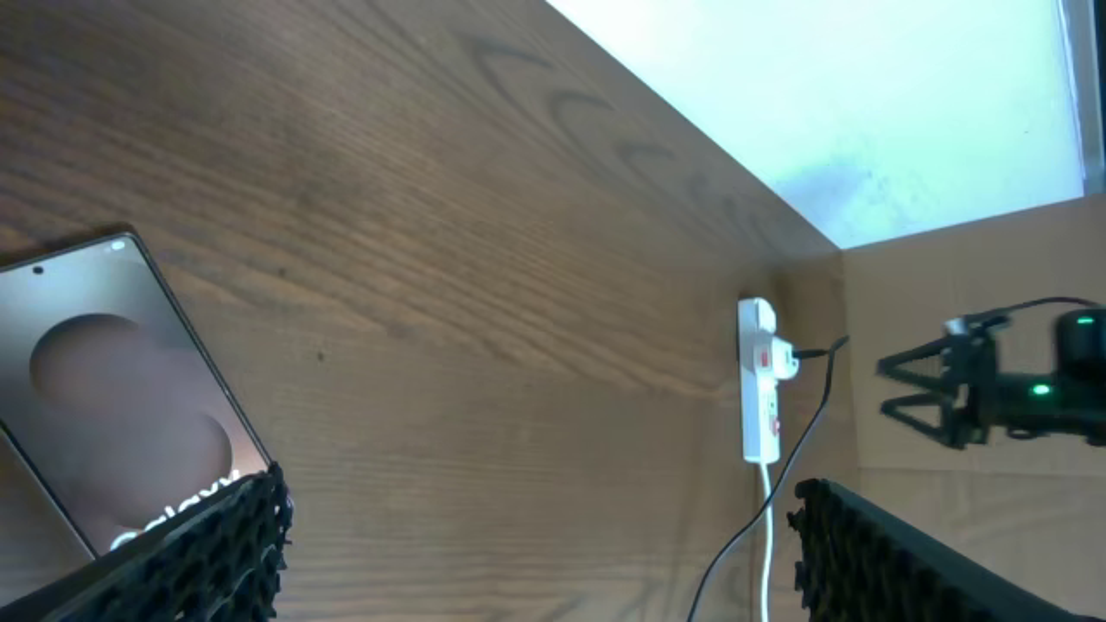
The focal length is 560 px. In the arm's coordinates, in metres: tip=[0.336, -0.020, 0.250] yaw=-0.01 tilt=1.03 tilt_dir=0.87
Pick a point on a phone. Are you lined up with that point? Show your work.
Phone: pixel (128, 431)
Going straight down, the gripper lands at: (167, 475)
Offset right in the image ≈ -0.018 m
Offset up in the image ≈ 0.021 m
Image right, in the arm's axes = (cos(yaw), sin(yaw)) = (cos(-0.01), sin(-0.01)) = (1.000, -0.010)
Image up, in the arm's axes = (-sin(yaw), cos(yaw)) = (0.010, 1.000)
Move = offset right × image right + offset up × image up = -0.018 × (1.000, -0.010) + 0.021 × (0.010, 1.000) = (-0.018, 0.021) m
New position = tip + move = (0.336, -0.020) + (-0.018, 0.021) = (0.318, 0.001) m
Length of the move = √((-0.018)² + 0.021²) = 0.028 m
Lined up (within 0.02 m)? 0.028 ≥ 0.02, so no
